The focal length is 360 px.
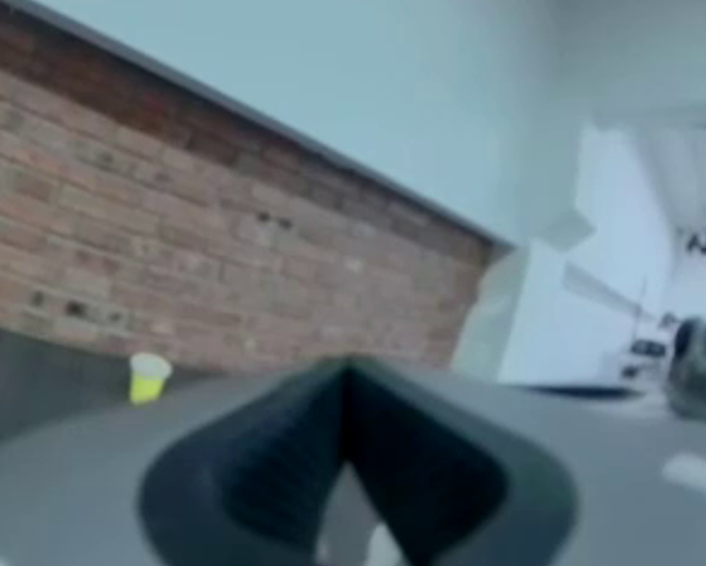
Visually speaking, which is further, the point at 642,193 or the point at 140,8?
the point at 642,193

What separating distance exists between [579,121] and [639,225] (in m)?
2.411

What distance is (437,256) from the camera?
1382 millimetres

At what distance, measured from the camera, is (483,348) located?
62.21 inches

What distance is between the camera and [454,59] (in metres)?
1.038

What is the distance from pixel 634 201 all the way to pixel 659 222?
139.2 cm

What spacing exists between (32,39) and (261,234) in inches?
27.71

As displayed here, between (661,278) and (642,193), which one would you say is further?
(661,278)

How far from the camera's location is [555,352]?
2.365 meters

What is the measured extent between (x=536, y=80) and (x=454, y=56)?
0.648m

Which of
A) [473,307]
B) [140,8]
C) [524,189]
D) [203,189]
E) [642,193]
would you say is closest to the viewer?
[140,8]

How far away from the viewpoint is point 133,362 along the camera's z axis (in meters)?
0.640

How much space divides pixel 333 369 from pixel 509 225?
1485mm

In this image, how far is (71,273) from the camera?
67.4cm

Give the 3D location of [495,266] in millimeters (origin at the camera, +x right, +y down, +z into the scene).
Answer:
(632, -57, 1593)

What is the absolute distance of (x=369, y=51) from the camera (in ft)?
2.742

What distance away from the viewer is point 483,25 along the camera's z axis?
3.620ft

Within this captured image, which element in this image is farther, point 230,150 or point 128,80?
point 230,150

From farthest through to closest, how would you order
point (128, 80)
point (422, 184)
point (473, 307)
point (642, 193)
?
1. point (642, 193)
2. point (473, 307)
3. point (422, 184)
4. point (128, 80)

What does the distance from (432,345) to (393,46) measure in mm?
1110

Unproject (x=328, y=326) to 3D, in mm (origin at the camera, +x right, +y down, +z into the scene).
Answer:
(-72, 132, 1131)

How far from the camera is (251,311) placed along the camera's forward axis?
0.962 m

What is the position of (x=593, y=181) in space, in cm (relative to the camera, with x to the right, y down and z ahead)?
(111.8, -40.8, 146.8)
